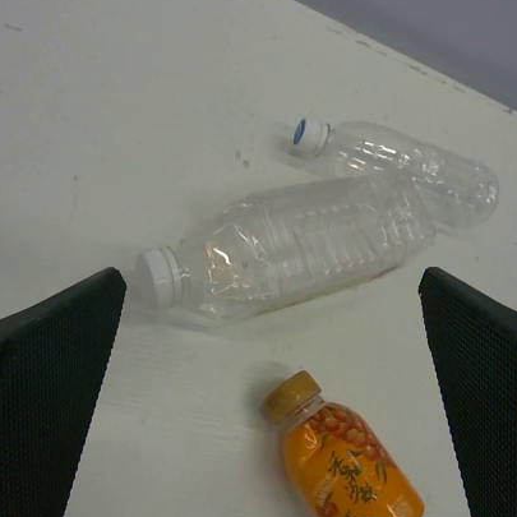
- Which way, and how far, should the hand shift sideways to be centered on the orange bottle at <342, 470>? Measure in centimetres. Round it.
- Something like 4 centimetres to the right.
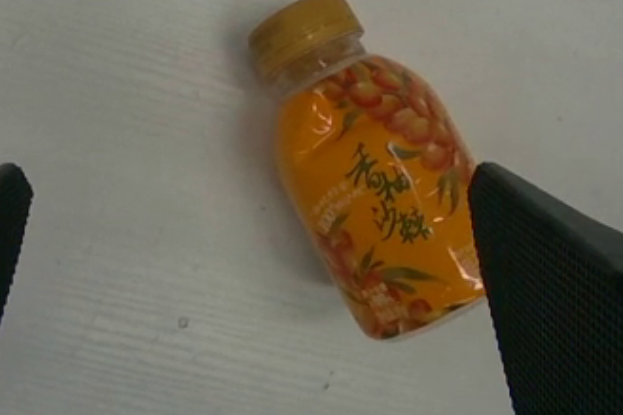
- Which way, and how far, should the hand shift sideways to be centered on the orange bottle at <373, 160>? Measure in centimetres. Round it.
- Something like 4 centimetres to the right.
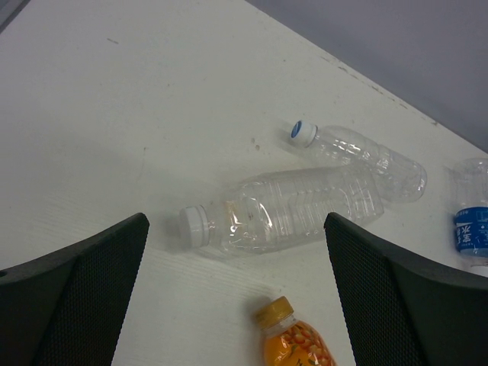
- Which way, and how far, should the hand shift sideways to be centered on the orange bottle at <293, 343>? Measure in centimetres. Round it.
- Something like 5 centimetres to the right.
